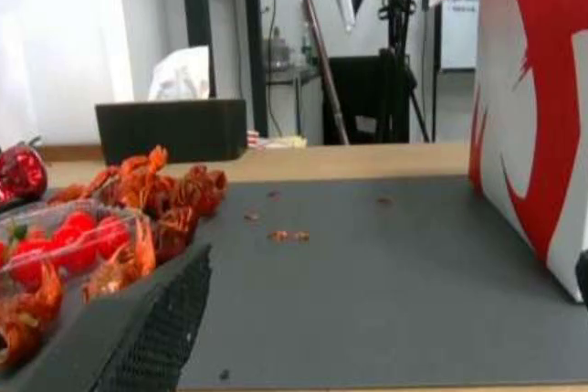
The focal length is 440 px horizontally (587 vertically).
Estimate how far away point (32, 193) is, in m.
0.55
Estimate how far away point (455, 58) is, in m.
2.65
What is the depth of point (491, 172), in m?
0.44
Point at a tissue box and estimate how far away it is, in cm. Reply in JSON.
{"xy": [199, 130], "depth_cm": 75.5}
